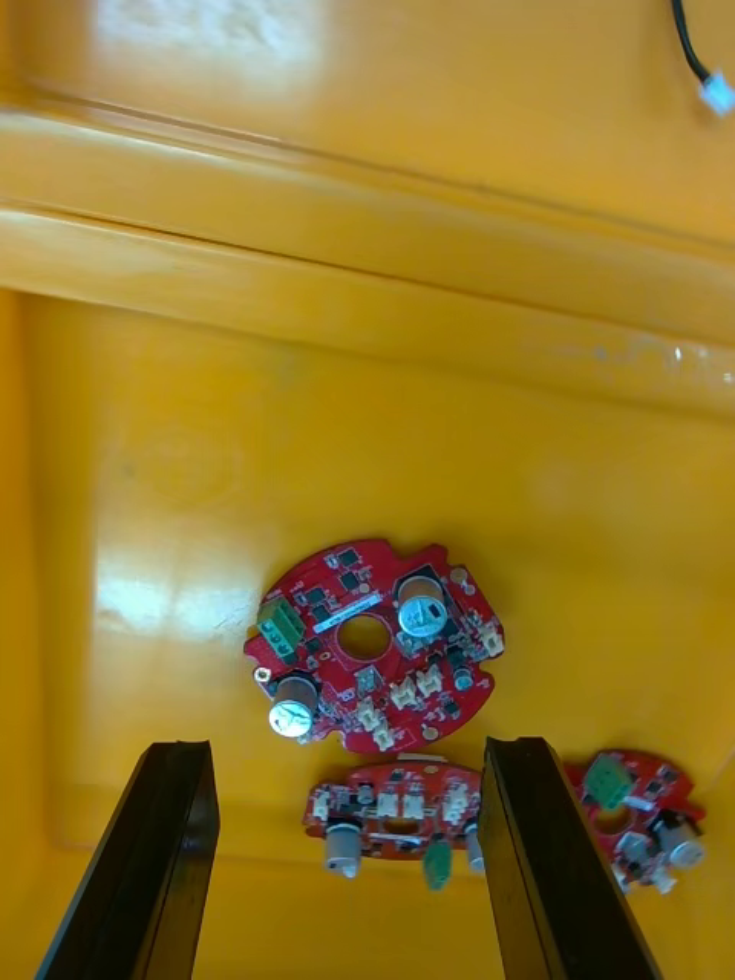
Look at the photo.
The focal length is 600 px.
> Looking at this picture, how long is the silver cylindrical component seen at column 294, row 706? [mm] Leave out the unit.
22
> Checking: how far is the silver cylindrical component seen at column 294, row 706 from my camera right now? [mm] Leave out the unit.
216
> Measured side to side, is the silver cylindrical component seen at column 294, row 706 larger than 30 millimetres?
no
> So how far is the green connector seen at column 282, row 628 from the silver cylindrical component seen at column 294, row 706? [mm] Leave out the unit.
31
